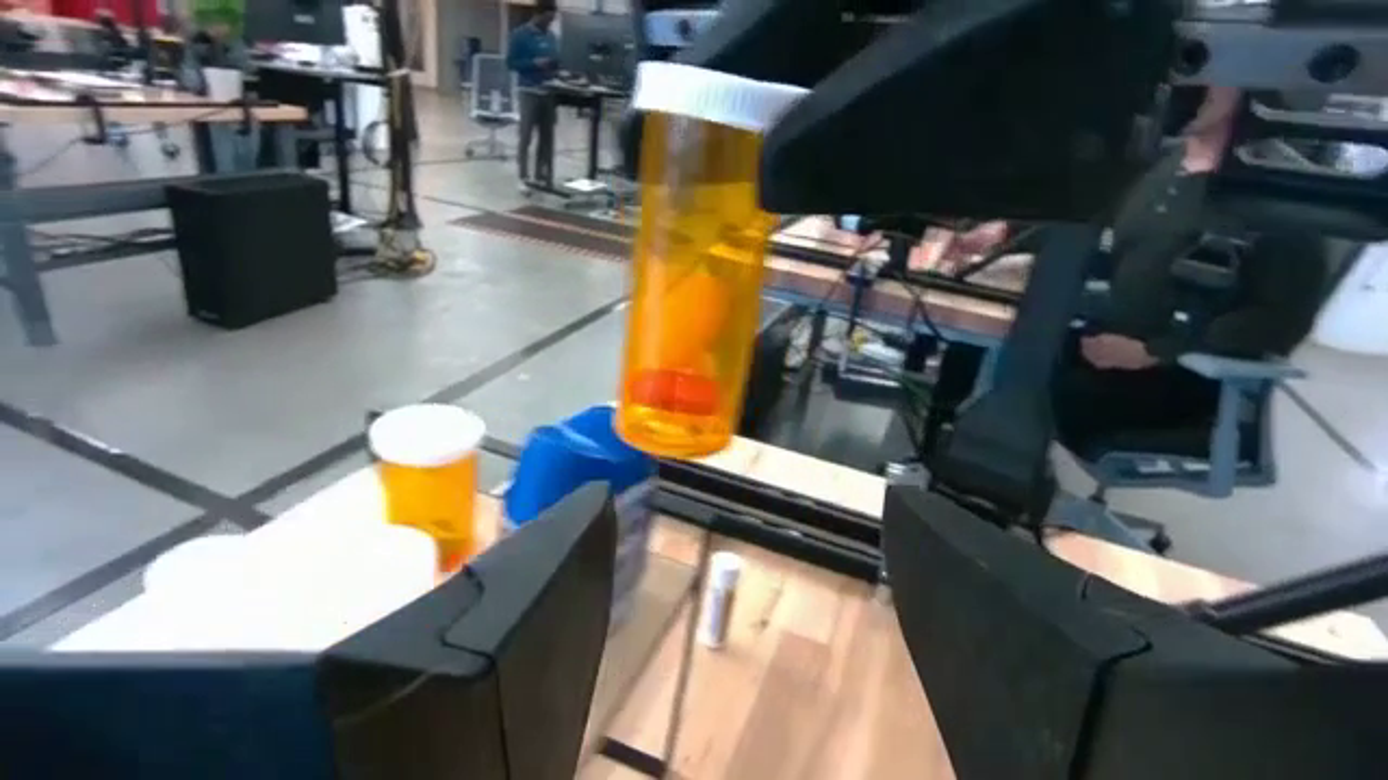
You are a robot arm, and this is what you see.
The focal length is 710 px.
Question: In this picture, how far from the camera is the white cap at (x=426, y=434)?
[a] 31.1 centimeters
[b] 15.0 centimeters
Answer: [a] 31.1 centimeters

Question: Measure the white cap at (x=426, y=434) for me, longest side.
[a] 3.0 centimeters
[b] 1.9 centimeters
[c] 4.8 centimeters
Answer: [c] 4.8 centimeters

